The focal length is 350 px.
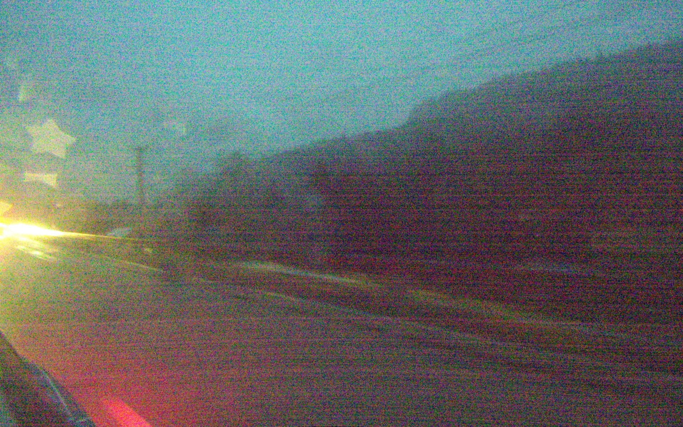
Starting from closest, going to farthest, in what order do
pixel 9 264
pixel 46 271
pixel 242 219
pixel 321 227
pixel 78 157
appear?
1. pixel 78 157
2. pixel 46 271
3. pixel 9 264
4. pixel 321 227
5. pixel 242 219

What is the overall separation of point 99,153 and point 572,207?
17.8 m

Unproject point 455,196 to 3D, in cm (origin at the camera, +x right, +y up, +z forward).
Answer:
(691, 87, 2057)

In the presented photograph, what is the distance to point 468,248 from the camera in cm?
1674

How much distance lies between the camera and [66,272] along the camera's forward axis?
398 inches

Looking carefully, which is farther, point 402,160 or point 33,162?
point 402,160

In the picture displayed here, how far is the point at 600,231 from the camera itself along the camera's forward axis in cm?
1404

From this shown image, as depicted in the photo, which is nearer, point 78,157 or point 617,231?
point 78,157

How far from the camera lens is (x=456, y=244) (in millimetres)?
17373

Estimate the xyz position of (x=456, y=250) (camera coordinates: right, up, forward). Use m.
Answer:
(5.91, -1.82, 17.37)

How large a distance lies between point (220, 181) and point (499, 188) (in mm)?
60977

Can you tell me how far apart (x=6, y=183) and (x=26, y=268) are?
35.3ft

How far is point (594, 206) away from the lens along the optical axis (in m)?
15.1

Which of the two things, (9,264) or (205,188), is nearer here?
(9,264)

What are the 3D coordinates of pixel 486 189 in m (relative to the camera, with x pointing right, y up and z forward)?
(7.51, 1.09, 17.72)

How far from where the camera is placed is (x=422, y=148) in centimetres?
2121

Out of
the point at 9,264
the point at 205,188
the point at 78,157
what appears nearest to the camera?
the point at 78,157

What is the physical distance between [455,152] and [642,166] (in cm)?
939

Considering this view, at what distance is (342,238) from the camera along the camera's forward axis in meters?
24.7

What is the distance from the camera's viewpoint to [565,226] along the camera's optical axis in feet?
51.9

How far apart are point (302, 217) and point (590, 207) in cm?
1788

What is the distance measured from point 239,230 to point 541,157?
2691cm

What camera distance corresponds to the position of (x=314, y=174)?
67450 millimetres
